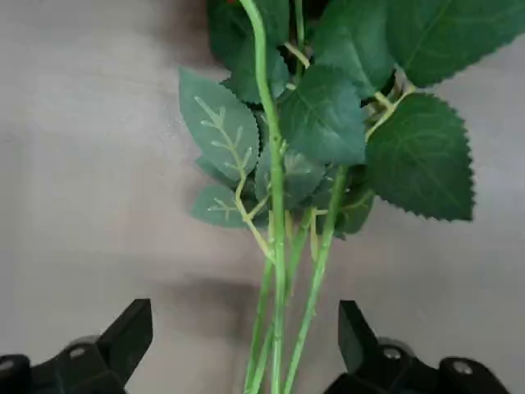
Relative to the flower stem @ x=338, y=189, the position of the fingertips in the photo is lower.
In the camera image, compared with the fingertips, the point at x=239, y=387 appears lower.
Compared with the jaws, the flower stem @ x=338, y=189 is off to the right.
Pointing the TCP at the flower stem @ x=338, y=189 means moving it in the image up.
